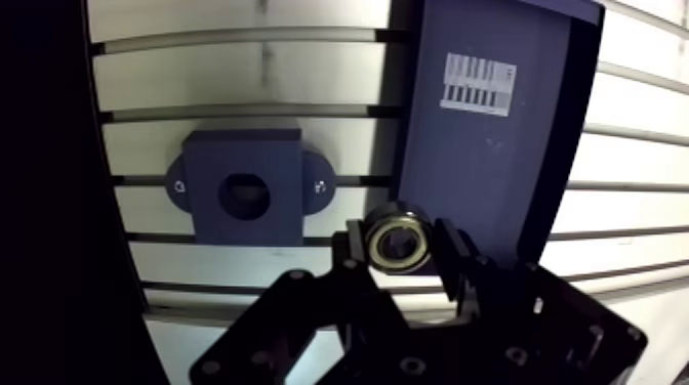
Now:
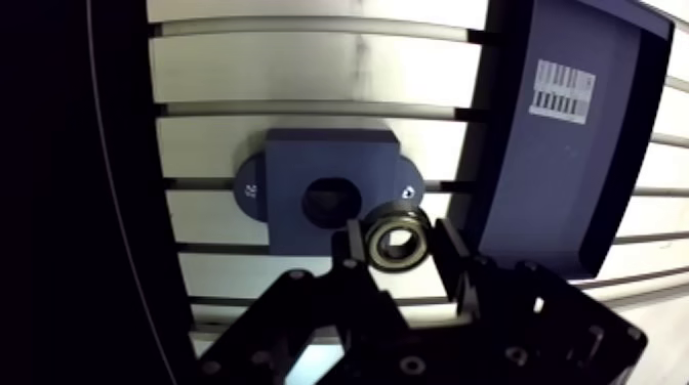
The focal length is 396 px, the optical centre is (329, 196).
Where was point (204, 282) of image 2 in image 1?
[152, 268]
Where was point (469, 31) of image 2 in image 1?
[376, 31]
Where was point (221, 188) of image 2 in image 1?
[157, 184]
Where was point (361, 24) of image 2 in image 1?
[267, 32]
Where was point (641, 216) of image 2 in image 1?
[591, 211]
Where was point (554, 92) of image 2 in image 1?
[467, 85]
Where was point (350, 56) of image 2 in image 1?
[257, 63]
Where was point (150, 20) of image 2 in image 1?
[93, 41]
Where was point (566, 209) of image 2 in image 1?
[495, 203]
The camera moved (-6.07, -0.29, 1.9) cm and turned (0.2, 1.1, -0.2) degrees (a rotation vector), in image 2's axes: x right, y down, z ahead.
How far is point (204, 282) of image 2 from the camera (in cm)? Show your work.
In image 1: (152, 268)
Lens distortion: too large to triangulate
Depth by eye ≈ 27.9 cm
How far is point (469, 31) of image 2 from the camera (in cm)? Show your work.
In image 1: (376, 31)
Lens distortion: too large to triangulate
Depth by eye ≈ 21.7 cm
